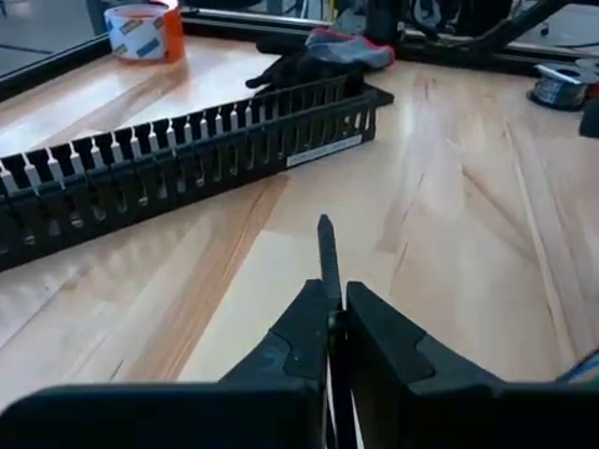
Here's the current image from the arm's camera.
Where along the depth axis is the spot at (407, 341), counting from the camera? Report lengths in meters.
0.071 meters

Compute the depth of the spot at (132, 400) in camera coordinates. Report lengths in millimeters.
34 millimeters

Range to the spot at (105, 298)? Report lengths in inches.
9.0 inches

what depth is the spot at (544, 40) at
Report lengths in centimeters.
61.1 centimeters

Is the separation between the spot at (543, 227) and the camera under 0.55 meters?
yes

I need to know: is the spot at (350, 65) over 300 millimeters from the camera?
yes

